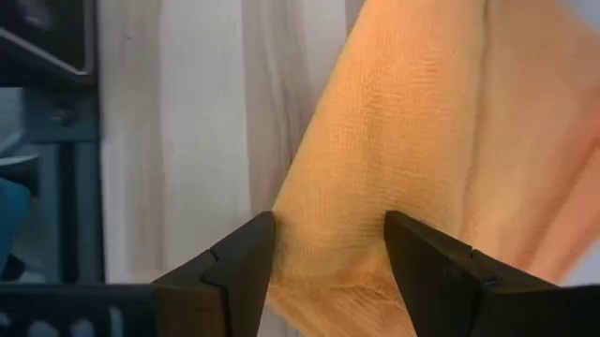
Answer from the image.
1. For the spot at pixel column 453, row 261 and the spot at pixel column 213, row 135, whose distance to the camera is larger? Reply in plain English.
Between the spot at pixel column 453, row 261 and the spot at pixel column 213, row 135, the more distant from the lens is the spot at pixel column 213, row 135.
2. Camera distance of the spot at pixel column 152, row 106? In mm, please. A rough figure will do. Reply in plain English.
In camera coordinates, the spot at pixel column 152, row 106 has a depth of 121 mm.
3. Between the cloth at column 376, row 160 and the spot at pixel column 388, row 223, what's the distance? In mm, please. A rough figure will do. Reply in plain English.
The distance of the cloth at column 376, row 160 from the spot at pixel column 388, row 223 is about 27 mm.
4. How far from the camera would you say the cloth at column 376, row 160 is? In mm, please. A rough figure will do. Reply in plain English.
The distance from the camera to the cloth at column 376, row 160 comes out to 119 mm.
